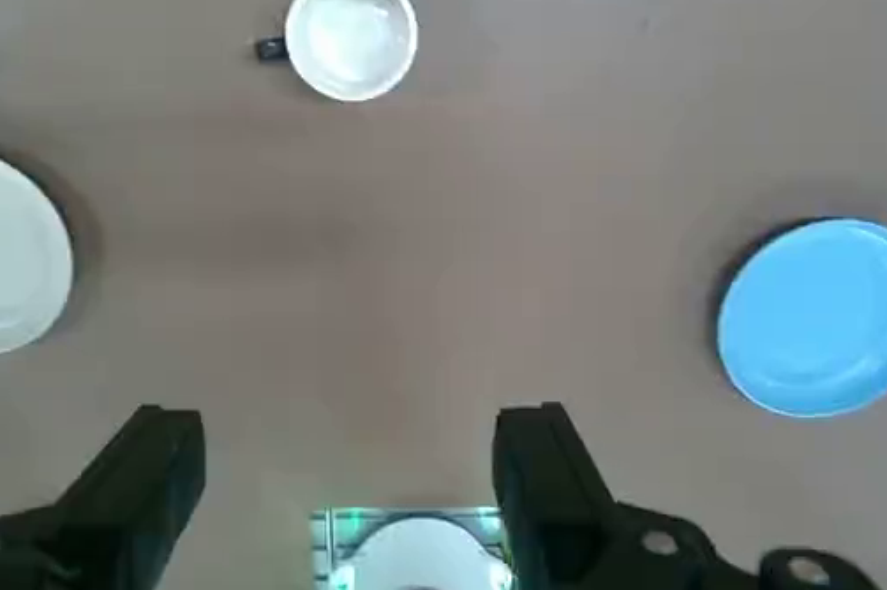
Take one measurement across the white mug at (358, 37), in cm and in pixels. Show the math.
Real size ≈ 9.7 cm
Endpoints: (293, 1), (410, 66)
Size in the image = sqrt((410 - 293)^2 + (66 - 1)^2) = 134 px
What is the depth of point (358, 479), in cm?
69.9
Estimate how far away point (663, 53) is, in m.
0.581
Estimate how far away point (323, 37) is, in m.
0.565
